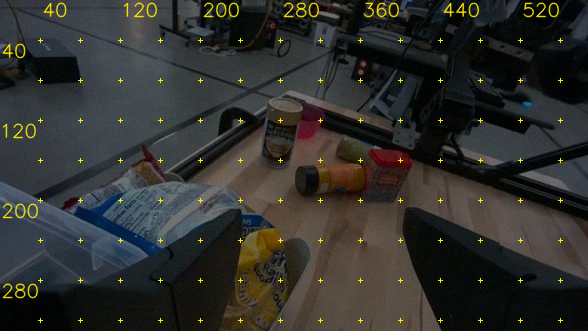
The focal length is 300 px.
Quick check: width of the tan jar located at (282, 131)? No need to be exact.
My estimate is 2 inches.
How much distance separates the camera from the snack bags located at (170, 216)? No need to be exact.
Its depth is about 10 inches.
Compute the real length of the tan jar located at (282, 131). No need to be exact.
My estimate is 5 inches.
